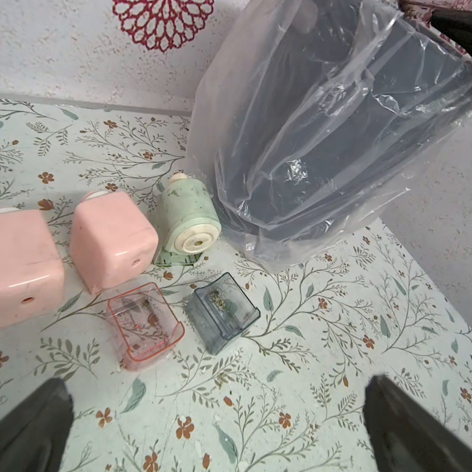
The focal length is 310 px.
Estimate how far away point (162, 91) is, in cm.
56.6
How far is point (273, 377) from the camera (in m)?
0.326
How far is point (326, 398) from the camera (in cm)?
33.6
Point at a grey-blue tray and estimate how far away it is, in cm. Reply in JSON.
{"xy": [220, 311], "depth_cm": 32.9}
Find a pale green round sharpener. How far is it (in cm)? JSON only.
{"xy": [189, 219], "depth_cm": 30.1}
